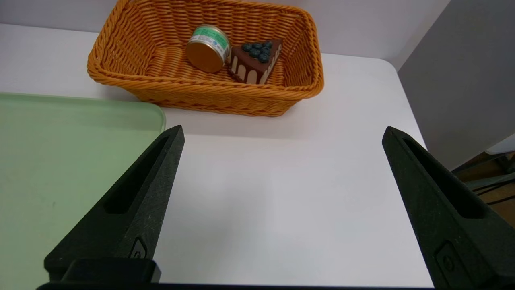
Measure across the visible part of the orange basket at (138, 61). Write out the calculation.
Actual size ≈ 29.7 cm
Opposite edges: (94, 43), (321, 65)
Size in the image = sqrt((321 - 94)^2 + (65 - 43)^2) = 228 px
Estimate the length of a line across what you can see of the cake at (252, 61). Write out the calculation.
Actual size ≈ 7.3 cm
Opposite edges: (229, 61), (276, 61)
Size in the image = 276 - 229 = 47 px
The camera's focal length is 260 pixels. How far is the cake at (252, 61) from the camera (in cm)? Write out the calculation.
Distance from the camera = focal length * actual size / size in the image = 260 * 7.3 / 47 = 40.4 cm
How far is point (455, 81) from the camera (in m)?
0.687
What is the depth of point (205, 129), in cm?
38.4
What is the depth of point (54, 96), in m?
0.372
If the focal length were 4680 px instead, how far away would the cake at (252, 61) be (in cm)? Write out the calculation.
Distance from the camera = focal length * actual size / size in the image = 4680 * 7.3 / 47 = 726.9 cm
